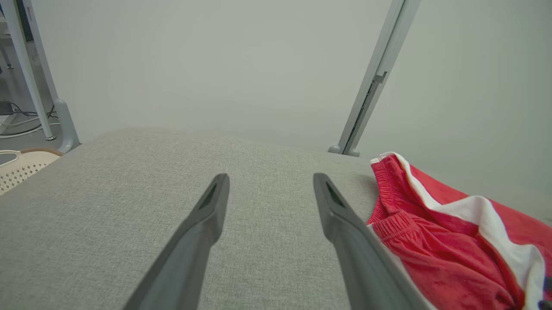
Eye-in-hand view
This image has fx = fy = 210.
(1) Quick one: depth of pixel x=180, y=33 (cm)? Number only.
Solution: 57.2
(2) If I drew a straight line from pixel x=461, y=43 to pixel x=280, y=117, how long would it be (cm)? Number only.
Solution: 55.5
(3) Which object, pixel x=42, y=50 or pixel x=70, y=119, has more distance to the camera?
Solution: pixel x=70, y=119
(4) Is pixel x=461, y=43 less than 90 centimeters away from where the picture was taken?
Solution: Yep
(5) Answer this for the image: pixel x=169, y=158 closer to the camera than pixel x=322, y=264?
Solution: Nope
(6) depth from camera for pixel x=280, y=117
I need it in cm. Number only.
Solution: 70.4
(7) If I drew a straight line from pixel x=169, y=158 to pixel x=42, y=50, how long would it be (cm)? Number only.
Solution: 70.3
